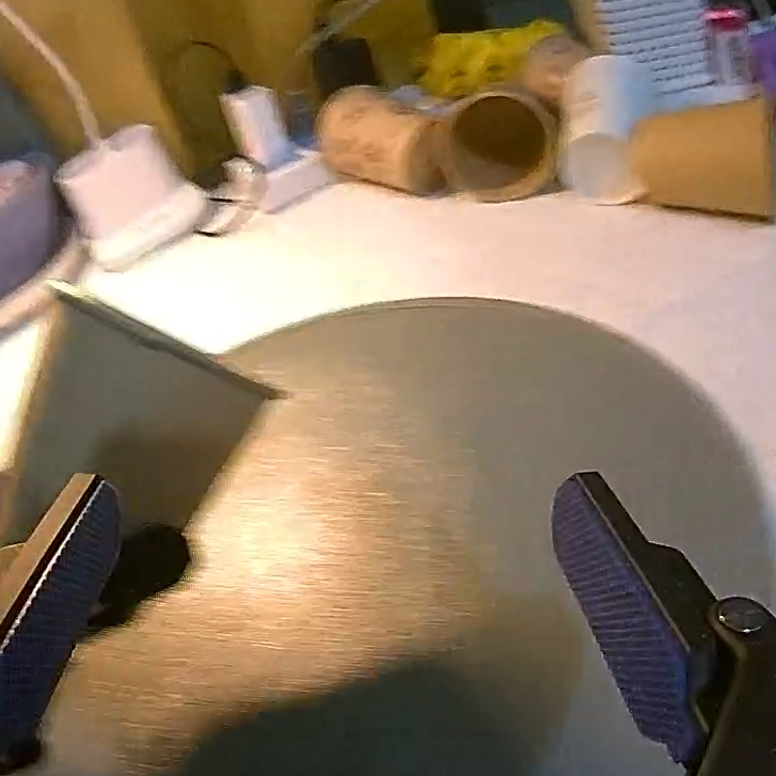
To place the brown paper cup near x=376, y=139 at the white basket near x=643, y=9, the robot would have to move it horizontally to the right in the image.
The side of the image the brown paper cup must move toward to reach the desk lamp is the left.
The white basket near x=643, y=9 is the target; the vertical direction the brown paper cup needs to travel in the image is up.
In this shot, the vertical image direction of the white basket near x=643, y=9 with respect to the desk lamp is up.
